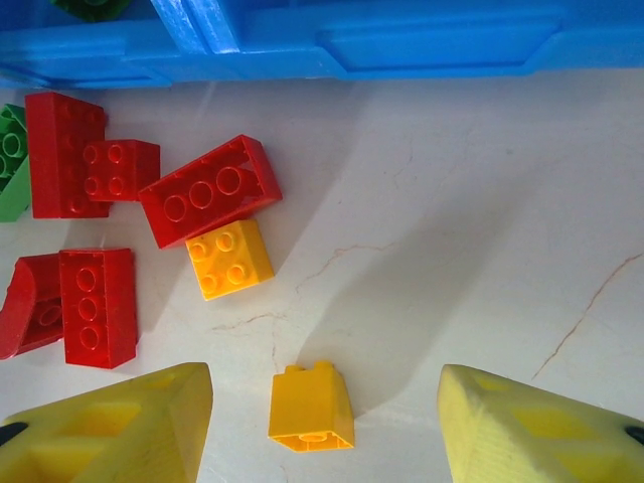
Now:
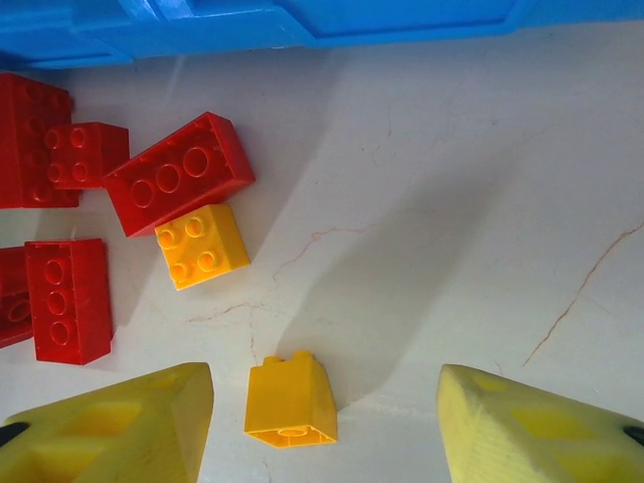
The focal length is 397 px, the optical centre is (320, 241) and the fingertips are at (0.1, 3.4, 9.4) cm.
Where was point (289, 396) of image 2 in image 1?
[309, 403]
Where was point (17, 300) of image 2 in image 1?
[48, 305]
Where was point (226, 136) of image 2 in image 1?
[258, 157]
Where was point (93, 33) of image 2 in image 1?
[141, 62]
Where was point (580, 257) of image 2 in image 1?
[587, 279]
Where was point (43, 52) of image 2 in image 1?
[88, 75]
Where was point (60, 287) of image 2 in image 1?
[92, 294]
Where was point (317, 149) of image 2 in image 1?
[342, 171]
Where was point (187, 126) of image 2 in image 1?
[222, 147]
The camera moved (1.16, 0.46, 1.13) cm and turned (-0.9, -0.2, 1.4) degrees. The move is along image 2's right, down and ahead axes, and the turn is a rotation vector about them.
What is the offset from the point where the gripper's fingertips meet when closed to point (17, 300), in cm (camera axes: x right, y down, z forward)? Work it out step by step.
In image 1: (48, 305)
Lens distortion: small
Corrected for the turn = (48, 305) rotated by (0.9, 0.2, -1.4) degrees = (52, 305)
Parallax in x = 52 − 17 = 35 px
Pixels from centre = 52 − 320 = -268 px
Depth = (focal length × move right − pixels from centre × move ahead) ÷ parallax = (397 × 1.16 − (-268) × 1.13) ÷ 35 = (460.52 − (-302.84)) ÷ 35 = 763.36 ÷ 35 = 21.8 cm
Right of the camera ≈ -16.9 cm
Down from the camera ≈ 3.3 cm
From the fingertips = (right, down, depth) − fingertips = (-16.9, 3.3, 21.8) − (0.1, 3.4, 9.4) = (-17.0, -0.1, 12.4) cm
Would the fingertips close on that exact spot? no
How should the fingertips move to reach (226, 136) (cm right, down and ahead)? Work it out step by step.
In image 1: (258, 157)
Lens distortion: small
Corrected for the turn = (258, 157) rotated by (0.9, 0.2, -1.4) degrees = (257, 152)
Parallax in x = 257 − 226 = 31 px
Pixels from centre = 257 − 320 = -63 px
Depth = (focal length × move right − pixels from centre × move ahead) ÷ parallax = (397 × 1.16 − (-63) × 1.13) ÷ 31 = (460.52 − (-71.19)) ÷ 31 = 531.71 ÷ 31 = 17.2 cm
Right of the camera = (x − centre x) × depth ÷ focal length = (226 − 320) × 17.2 ÷ 397 = -4.1 cm
Down from the camera = (y − centre y) × depth ÷ focal length = (136 − 241) × 17.2 ÷ 397 = -4.5 cm
From the fingertips = (right, down, depth) − fingertips = (-4.1, -4.5, 17.2) − (0.1, 3.4, 9.4) = (-4.2, -7.9, 7.8) cm
Would the fingertips close on that exact spot? no
